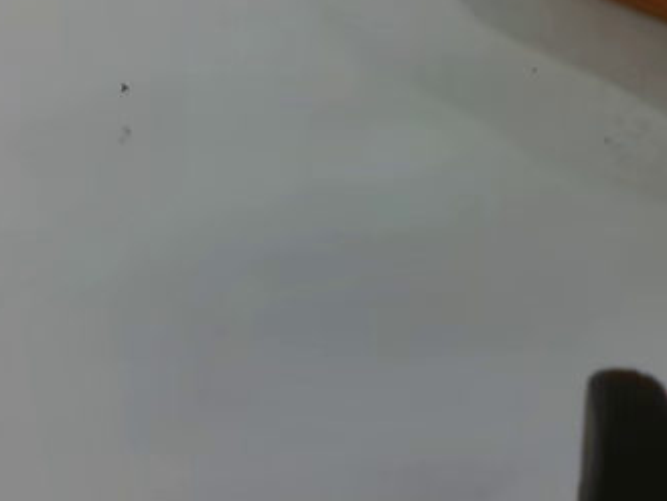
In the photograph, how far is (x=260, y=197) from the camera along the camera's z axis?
1.595 feet

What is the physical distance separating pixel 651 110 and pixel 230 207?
0.17m

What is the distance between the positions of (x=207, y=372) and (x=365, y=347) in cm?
5.8

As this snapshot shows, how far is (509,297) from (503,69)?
0.325 feet

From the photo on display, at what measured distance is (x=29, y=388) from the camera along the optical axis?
46.5cm

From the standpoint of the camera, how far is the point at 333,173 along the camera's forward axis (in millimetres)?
487

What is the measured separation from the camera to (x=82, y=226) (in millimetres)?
489

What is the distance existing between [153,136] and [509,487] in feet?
0.65

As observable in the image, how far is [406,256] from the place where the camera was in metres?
0.47

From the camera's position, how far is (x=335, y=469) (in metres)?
0.44

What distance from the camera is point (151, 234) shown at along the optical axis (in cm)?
48.4

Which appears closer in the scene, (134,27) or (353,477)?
(353,477)

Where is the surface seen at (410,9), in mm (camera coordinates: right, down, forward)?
(32, -101, 514)

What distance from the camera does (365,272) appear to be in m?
0.47

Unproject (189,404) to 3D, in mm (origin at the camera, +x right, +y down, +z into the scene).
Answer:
(-51, 55, 456)

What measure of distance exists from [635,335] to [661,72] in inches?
4.47

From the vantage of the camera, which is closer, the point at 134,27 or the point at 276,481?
the point at 276,481

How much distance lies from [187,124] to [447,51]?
0.359 feet

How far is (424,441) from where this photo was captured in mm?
442

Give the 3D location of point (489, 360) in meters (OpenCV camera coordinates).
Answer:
(0.057, 0.040, 0.451)
